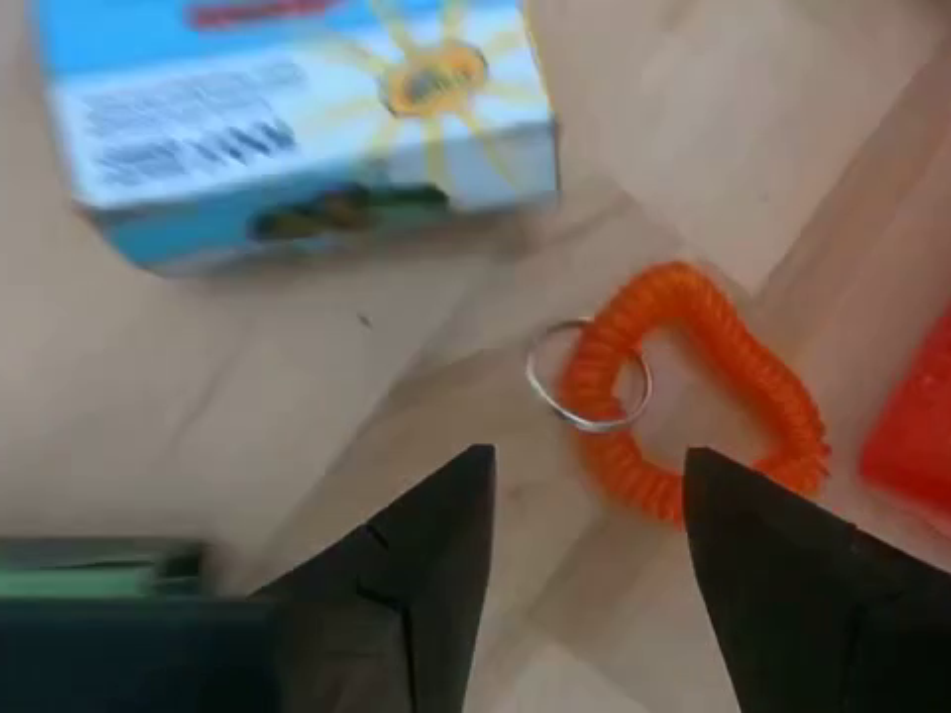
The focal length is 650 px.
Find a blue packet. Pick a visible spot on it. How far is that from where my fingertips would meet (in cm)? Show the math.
Where the fingertips would meet: at (601, 470), depth ≈ 10.9 cm
Blue packet: at (292, 107), depth ≈ 9.7 cm
Ahead = object depth − fingertip depth = 9.7 − 10.9 = -1.2 cm
Right of the fingertips ≈ -4.8 cm
Down from the fingertips ≈ -5.7 cm
Straight-line distance = √(ahead² + right² + down²) = √((-1.2)² + (-4.8)² + (-5.7)²) = 7.5 cm
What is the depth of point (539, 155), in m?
0.10
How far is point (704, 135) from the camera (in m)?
0.13
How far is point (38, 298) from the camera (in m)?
0.12
